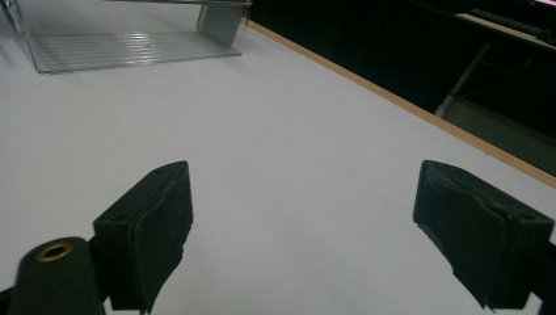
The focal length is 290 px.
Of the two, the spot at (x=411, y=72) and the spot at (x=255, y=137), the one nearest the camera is the spot at (x=255, y=137).
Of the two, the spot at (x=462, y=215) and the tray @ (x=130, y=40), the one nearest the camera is the spot at (x=462, y=215).
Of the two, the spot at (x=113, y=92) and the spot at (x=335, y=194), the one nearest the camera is the spot at (x=335, y=194).
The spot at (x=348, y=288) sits 17.4 centimetres from the camera.
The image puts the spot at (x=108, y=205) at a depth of 17.8 centimetres.
